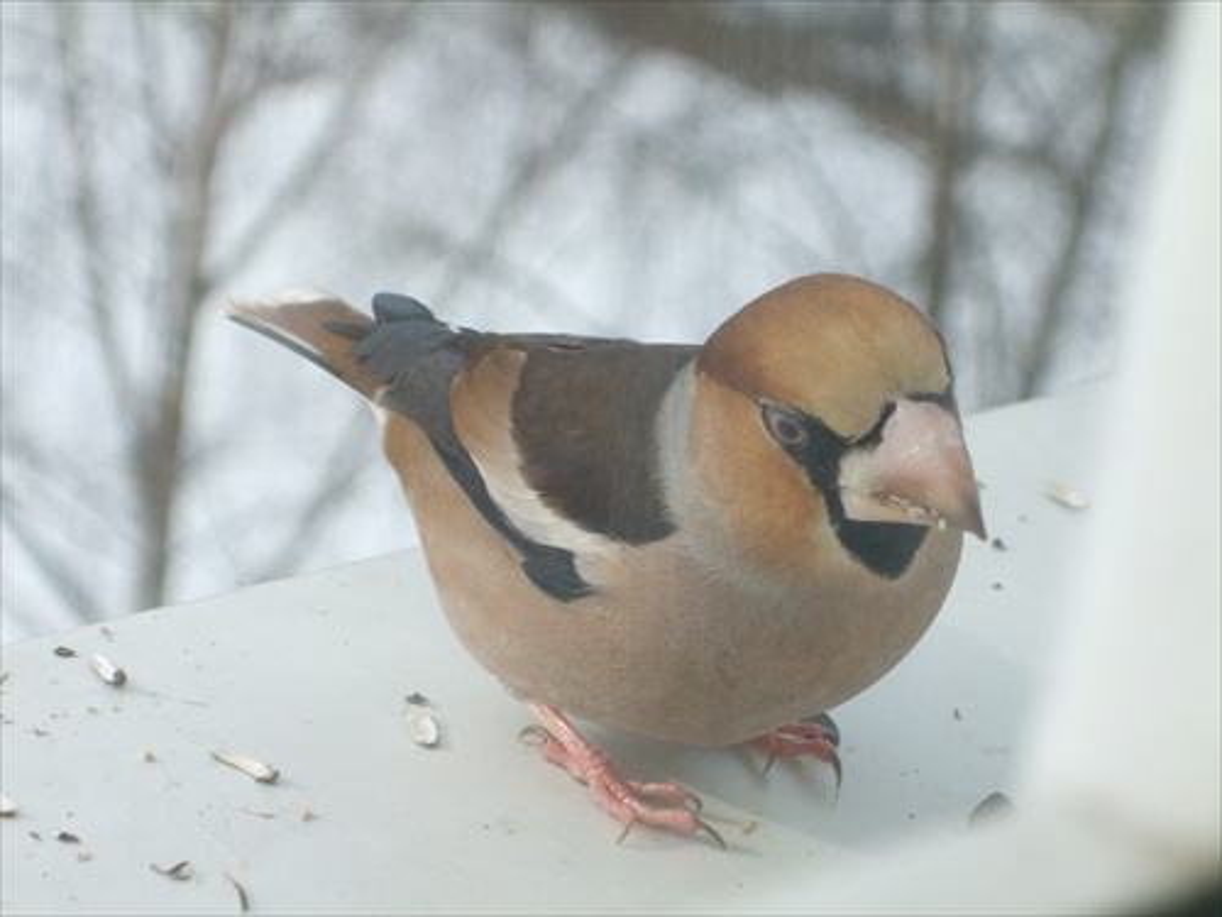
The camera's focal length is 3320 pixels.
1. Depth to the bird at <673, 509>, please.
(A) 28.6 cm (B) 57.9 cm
B
